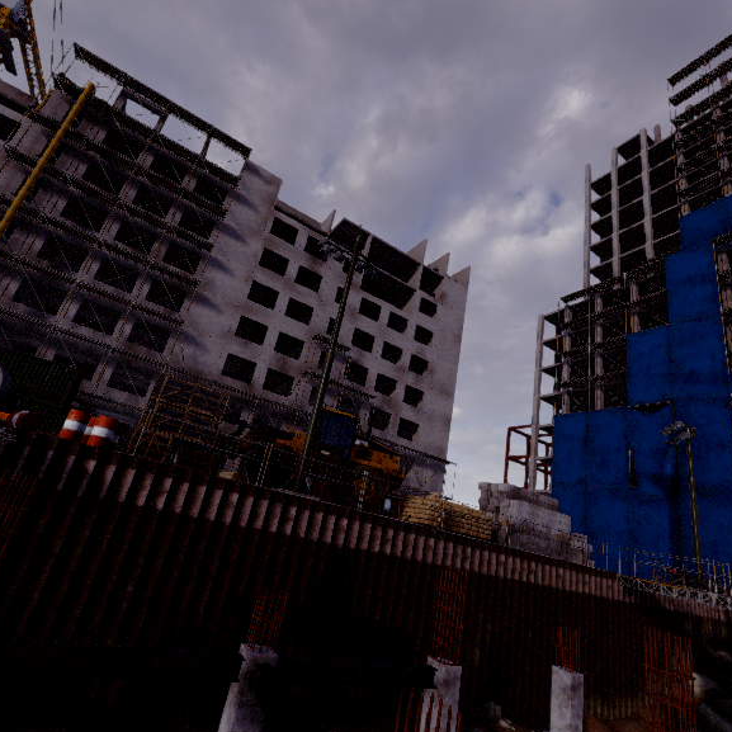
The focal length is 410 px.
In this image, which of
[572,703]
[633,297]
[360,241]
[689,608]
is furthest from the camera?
[633,297]

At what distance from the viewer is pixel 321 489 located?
3054 centimetres

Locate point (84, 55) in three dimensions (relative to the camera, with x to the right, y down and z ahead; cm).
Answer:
(-2477, -2720, 3513)

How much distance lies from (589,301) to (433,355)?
64.3 feet

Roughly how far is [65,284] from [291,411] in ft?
69.5

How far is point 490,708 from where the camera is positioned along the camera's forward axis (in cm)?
1427

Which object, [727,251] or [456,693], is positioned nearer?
[456,693]

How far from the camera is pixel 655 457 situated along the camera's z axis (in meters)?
37.6

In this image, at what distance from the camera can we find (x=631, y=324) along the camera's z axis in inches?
1825

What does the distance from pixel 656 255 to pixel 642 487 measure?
32.9 m

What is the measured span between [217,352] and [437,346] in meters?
26.8

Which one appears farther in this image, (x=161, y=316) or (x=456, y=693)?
(x=161, y=316)

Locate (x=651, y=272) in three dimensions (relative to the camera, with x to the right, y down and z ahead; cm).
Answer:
(3151, -1036, 4648)

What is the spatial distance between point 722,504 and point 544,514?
22.7 m

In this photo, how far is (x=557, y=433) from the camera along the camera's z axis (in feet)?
154

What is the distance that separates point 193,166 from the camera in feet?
129

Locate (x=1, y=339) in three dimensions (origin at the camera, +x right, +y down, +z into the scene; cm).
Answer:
(-2939, -213, 3161)

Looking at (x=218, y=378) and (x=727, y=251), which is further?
(x=727, y=251)

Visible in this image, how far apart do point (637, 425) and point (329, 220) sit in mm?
41661

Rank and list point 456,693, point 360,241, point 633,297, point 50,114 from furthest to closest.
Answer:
point 633,297 → point 50,114 → point 360,241 → point 456,693

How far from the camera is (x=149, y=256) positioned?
116 ft

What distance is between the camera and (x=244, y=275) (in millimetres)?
39602

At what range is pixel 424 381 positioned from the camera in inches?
1928
